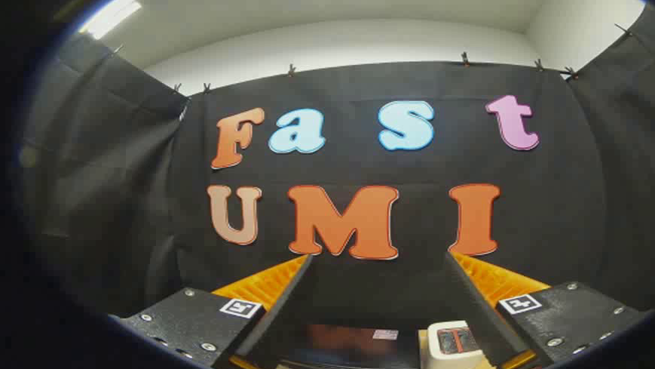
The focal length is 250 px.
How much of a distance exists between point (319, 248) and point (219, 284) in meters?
0.52

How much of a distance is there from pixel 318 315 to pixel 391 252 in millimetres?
350

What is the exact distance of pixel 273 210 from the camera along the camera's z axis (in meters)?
0.83

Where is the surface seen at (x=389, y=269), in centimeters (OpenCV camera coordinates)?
(17.0, 29.0, 67.0)

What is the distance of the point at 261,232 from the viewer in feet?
2.73

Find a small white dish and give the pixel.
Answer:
(450, 349)

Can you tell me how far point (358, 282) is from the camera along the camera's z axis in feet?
2.26

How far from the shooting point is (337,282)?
70.8 cm

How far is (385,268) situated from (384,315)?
179mm

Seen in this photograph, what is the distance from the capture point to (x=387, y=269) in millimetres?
673

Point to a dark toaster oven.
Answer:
(350, 354)

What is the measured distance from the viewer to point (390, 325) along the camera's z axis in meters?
0.63

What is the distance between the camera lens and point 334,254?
72.9 centimetres

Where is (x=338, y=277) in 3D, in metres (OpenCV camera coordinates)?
(0.020, 0.325, 0.711)

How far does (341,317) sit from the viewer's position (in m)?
0.68

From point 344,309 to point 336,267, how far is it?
0.526 ft
